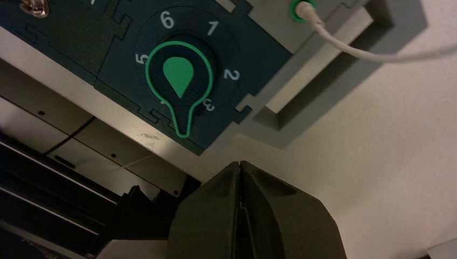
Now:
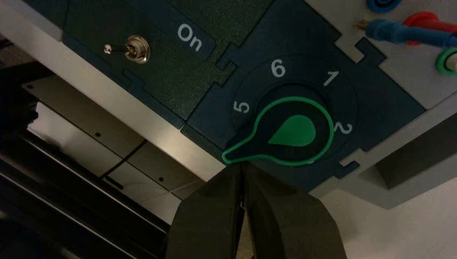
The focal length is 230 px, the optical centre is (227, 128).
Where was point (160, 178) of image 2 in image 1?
[113, 155]
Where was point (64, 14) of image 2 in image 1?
out of view
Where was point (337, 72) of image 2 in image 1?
[217, 22]
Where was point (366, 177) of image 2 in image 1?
[260, 120]
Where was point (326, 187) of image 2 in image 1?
[230, 132]
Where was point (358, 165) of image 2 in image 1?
[251, 109]
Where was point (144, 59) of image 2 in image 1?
[43, 12]
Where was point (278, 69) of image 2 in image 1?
[167, 21]
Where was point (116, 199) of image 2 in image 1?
[61, 173]
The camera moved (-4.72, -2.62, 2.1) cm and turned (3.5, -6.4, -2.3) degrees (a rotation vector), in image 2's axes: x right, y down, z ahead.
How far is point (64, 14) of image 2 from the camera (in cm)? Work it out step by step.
In image 1: out of view, so can't triangulate
Estimated depth ≈ 14.3 cm
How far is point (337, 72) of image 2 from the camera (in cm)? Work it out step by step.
In image 1: (217, 22)
Lens distortion: small
Without the rotation = (217, 22) rotated by (-3.5, 6.4, 2.3) degrees = (247, 39)
Shift in x = 247 − 337 = -90 px
Pixels from centre = 247 − 227 = 20 px
Depth = (focal length × move right − pixels from centre × move ahead) ÷ shift = (230 × (-4.72) − 20 × 2.1) ÷ (-90) = (-1085.6 − 42) ÷ (-90) = -1127.6 ÷ (-90) = 12.5 cm
